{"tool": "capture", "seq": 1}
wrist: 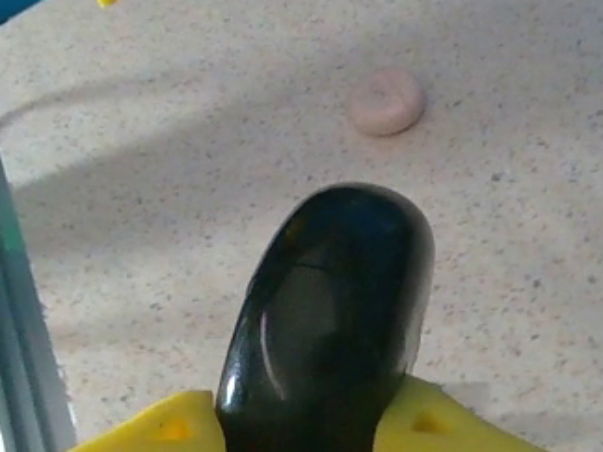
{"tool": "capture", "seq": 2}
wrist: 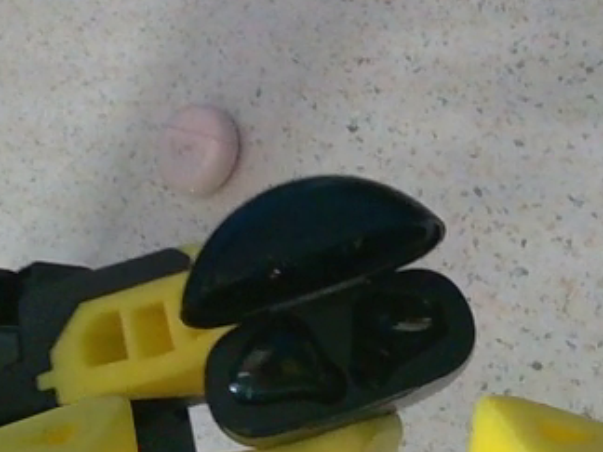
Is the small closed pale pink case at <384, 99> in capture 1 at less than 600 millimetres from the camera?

yes

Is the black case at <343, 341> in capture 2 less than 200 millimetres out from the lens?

yes

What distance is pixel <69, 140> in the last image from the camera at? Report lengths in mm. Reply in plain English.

Estimated at 468 millimetres.

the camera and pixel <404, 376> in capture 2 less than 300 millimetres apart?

yes

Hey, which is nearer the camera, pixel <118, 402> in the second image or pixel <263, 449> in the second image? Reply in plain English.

Going with pixel <118, 402> in the second image.

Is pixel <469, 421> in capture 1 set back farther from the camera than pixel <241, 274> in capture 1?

no

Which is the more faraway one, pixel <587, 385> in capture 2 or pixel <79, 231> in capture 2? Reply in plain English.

Looks like pixel <79, 231> in capture 2.

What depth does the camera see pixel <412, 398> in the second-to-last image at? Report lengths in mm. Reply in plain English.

It's about 87 millimetres away.

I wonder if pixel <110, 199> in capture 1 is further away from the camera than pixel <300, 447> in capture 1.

yes

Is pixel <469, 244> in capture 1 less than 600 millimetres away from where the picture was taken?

yes

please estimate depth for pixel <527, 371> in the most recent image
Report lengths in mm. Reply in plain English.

It's roughly 290 millimetres from the lens.

